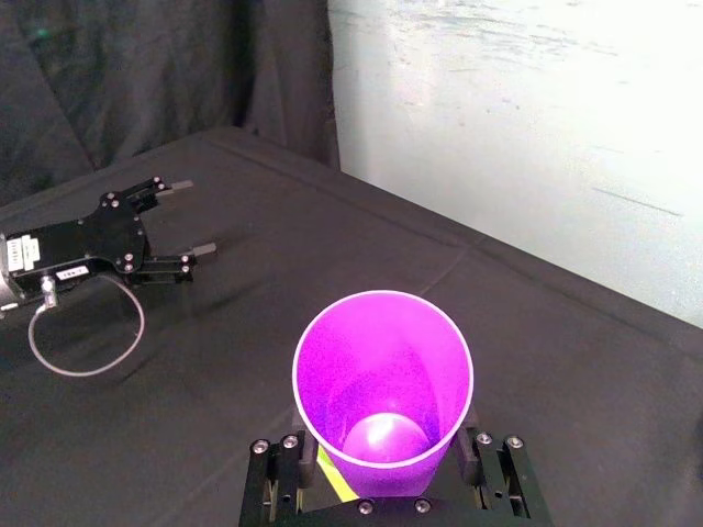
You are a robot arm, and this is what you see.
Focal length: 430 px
- The surface at (406, 109) nearer to the lens than the surface at (499, 98)? Yes or no?
- no
- how far away is the surface at (290, 155) from the camera in this shot
(Unit: centimetres) A rough figure will do.
- around 72 centimetres
- Say the depth of the surface at (492, 74). (Unit: centimetres) A rough figure will do.
- around 69 centimetres
- Looking at this photo, would you say the surface at (611, 499) is nearer to the camera than the surface at (655, 260)? Yes or no?
- yes
- Determine the distance from the surface at (409, 143) to the surface at (492, 74). (Unit: centimetres) A rough figure will do.
- around 24 centimetres
- distance camera the surface at (409, 143)
(Unit: centimetres) A rough figure will do.
- around 90 centimetres
- What is the Euclidean distance between the surface at (499, 98) and the surface at (611, 499) in centimetres? A rough figure will do.
- around 60 centimetres
